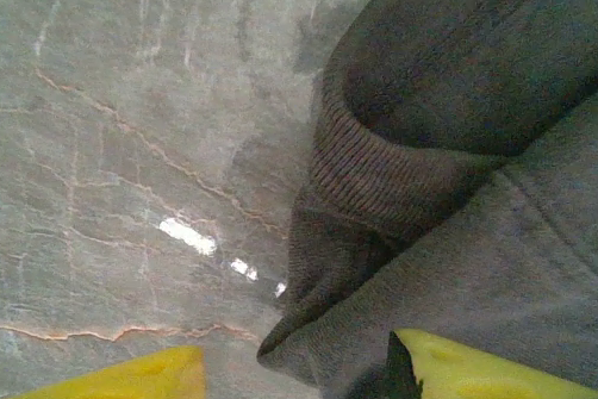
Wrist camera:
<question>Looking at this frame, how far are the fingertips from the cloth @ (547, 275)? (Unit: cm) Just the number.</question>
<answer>5.9</answer>
